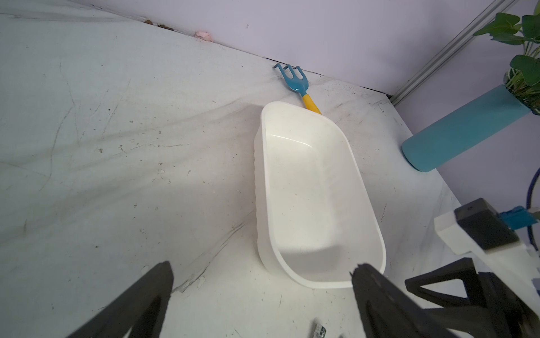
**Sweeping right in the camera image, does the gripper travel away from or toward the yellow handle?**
toward

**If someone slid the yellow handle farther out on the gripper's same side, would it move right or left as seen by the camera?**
right

